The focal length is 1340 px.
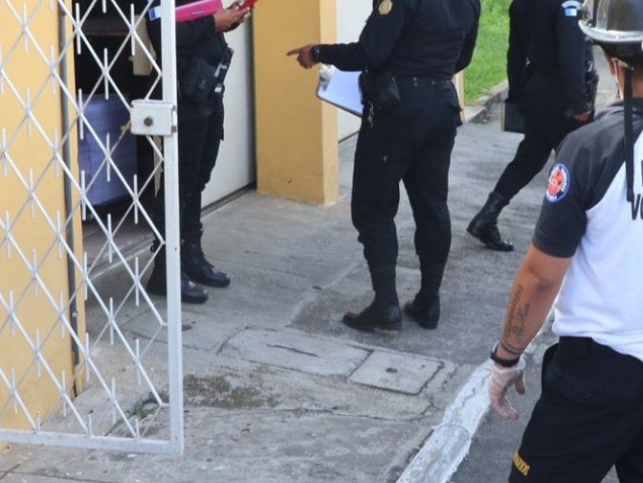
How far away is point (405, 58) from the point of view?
19.6 ft

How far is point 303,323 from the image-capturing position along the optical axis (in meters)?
6.31

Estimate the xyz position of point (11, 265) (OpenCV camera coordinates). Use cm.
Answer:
(-109, 9, 476)

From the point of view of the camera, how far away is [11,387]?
180 inches

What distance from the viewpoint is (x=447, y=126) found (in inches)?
241

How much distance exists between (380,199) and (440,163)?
35cm

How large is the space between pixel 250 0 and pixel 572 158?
11.2 feet

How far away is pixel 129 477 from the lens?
15.3 feet

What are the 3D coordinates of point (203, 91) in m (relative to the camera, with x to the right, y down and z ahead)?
(-0.54, -0.69, 6.19)

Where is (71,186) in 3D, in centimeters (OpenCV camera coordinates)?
(-95, -21, 513)

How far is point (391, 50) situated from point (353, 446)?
6.14 feet

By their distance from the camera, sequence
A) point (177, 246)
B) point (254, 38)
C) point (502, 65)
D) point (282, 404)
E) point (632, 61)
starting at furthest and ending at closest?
point (502, 65) → point (254, 38) → point (282, 404) → point (177, 246) → point (632, 61)

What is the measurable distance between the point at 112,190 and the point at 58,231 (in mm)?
2739

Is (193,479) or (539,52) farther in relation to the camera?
(539,52)

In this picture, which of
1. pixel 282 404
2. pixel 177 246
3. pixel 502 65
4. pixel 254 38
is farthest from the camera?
pixel 502 65

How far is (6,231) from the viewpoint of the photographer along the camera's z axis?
180 inches

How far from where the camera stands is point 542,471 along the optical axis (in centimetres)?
320

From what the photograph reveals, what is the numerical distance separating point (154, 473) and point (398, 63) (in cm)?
226

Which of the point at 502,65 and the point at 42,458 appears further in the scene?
the point at 502,65

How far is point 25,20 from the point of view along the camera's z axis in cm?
467

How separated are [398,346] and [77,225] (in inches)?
68.3

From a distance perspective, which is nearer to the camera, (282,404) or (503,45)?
(282,404)

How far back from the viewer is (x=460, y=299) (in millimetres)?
6809
